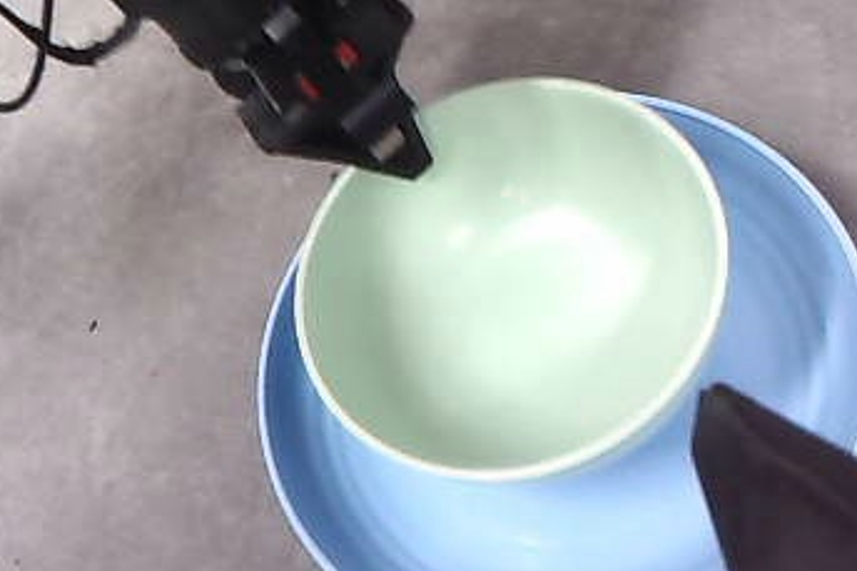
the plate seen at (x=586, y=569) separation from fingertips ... 253 mm.
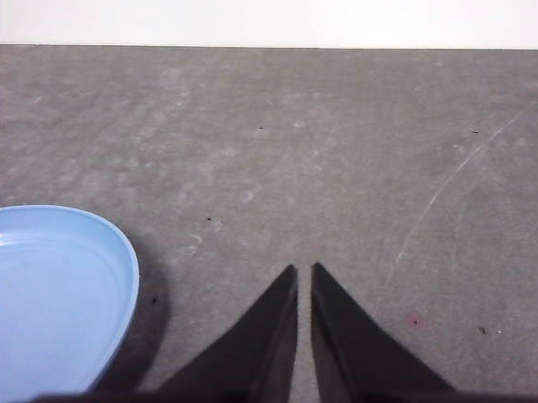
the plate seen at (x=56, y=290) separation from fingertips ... 212 mm.
